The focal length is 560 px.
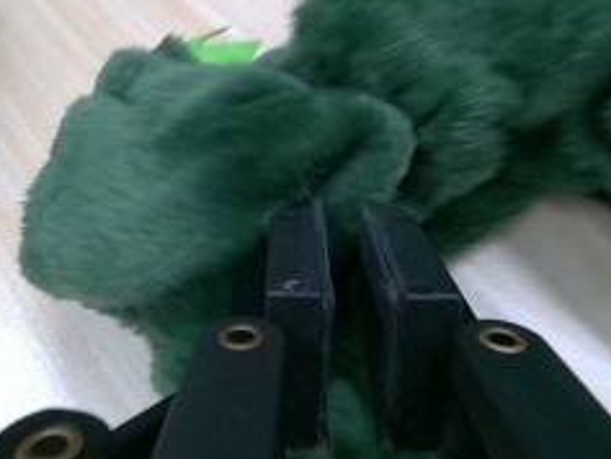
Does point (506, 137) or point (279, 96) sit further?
point (506, 137)

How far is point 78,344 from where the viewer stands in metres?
0.144

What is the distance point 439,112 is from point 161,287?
71 millimetres

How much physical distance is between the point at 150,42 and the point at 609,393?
168 mm

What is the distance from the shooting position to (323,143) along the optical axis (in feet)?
0.291

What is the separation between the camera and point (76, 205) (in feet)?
0.269

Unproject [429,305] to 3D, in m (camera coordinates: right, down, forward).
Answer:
(0.016, 0.010, 0.072)

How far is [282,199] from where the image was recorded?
9.0 centimetres

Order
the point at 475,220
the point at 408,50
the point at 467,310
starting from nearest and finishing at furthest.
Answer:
the point at 467,310, the point at 408,50, the point at 475,220

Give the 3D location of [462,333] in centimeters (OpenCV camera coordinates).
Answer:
(1.9, 1.3, 7.1)

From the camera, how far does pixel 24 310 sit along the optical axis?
149mm

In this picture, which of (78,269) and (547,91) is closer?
(78,269)

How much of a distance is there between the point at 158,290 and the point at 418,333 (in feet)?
0.124

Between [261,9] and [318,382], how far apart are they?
15.2 cm

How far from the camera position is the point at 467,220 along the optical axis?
14.6 centimetres

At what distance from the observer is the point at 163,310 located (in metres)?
0.088

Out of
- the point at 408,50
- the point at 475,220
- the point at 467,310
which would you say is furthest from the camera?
the point at 475,220

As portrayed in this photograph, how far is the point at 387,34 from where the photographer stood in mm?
119

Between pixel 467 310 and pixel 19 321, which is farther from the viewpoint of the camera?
pixel 19 321

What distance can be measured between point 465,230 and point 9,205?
13.1 cm

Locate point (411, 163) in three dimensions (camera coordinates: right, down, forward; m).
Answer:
(0.022, -0.014, 0.120)

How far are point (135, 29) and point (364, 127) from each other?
5.14 inches

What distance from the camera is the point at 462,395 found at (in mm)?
66
